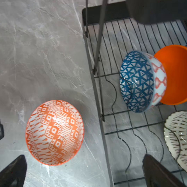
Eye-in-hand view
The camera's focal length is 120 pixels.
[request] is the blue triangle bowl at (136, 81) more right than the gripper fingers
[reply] yes
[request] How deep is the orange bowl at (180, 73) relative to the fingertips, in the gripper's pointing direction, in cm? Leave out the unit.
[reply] 16.3
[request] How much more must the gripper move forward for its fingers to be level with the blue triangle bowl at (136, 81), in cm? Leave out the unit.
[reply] 20.5
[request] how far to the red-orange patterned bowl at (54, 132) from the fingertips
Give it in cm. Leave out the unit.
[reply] 20.0
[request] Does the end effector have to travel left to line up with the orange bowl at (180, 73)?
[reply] no
